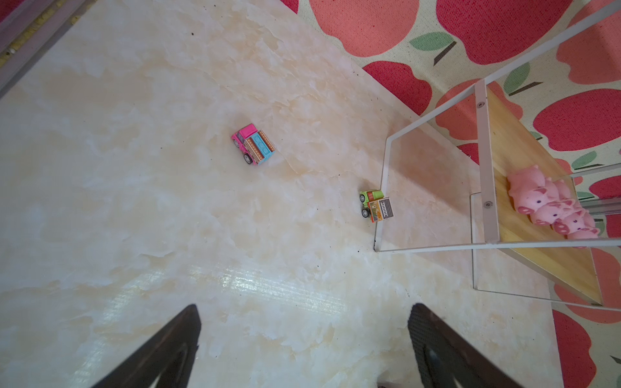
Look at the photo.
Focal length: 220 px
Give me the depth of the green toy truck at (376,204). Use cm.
Depth: 32.4cm.

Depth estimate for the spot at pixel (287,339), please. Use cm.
Roughly 25.0cm from the viewpoint.

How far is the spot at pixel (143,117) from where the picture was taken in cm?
I'd say 22.9cm.

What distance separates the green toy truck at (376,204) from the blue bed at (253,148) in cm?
Close to 19.3cm.

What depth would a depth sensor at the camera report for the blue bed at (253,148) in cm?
About 24.8cm from the camera.

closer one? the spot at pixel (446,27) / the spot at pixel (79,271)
the spot at pixel (79,271)

